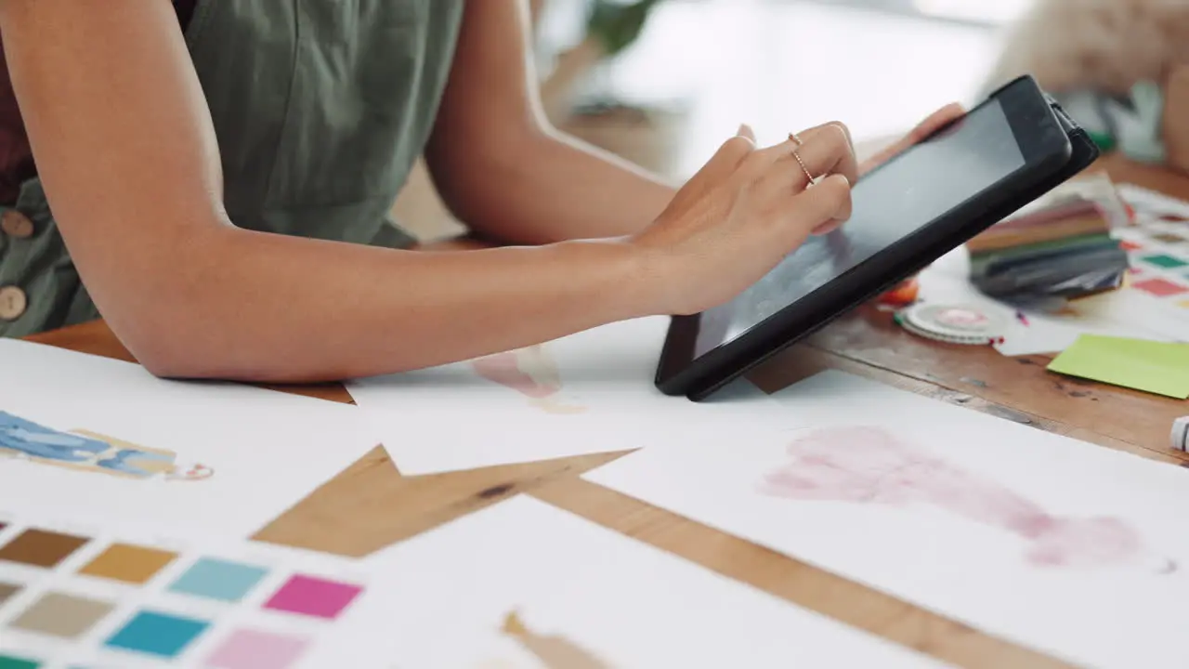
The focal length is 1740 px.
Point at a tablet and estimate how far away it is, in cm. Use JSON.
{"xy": [887, 233], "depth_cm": 82.0}
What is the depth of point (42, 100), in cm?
77.1
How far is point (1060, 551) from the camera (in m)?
0.686
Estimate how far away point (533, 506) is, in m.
0.707
